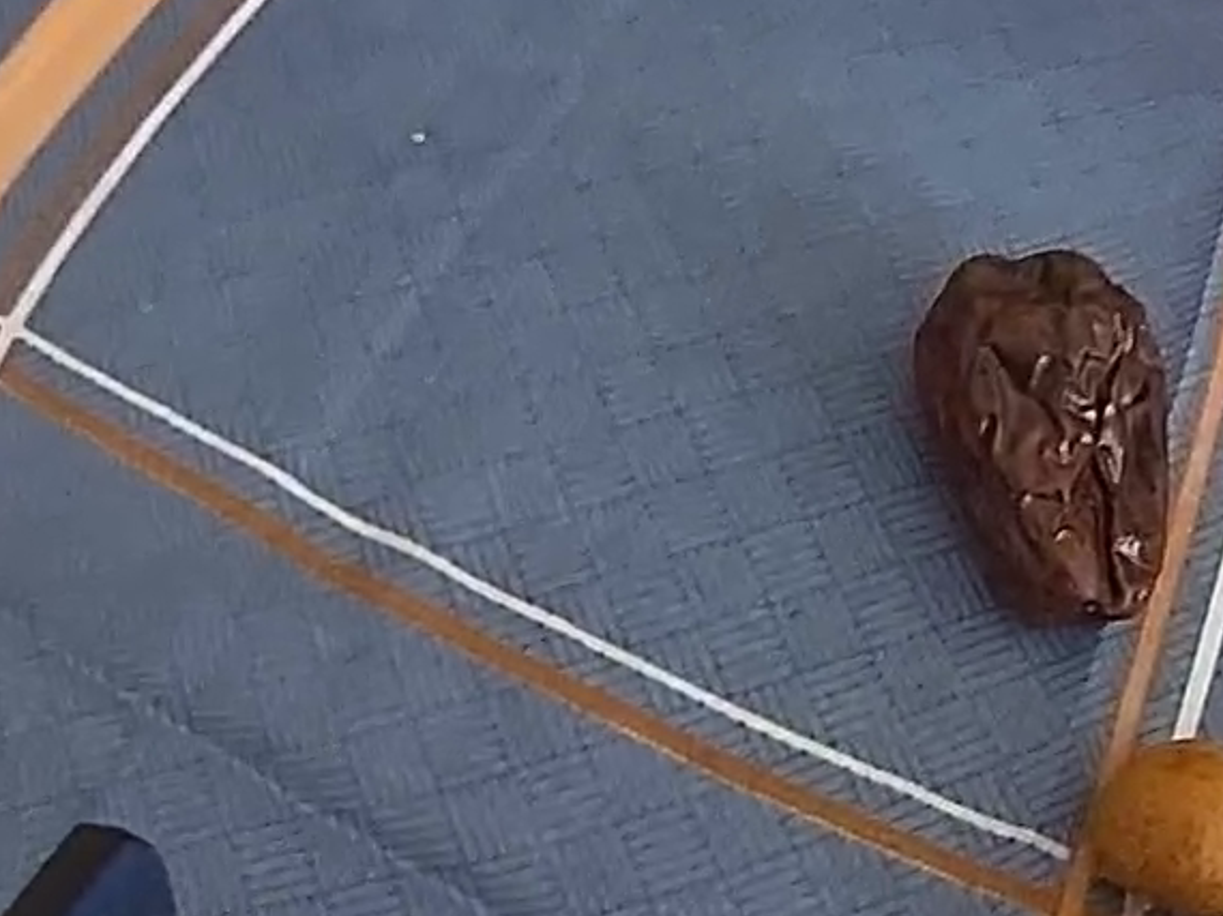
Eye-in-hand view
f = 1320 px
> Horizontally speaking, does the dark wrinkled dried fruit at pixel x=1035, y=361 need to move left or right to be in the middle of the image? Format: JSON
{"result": "left"}
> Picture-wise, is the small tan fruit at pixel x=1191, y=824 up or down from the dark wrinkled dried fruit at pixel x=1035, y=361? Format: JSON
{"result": "down"}
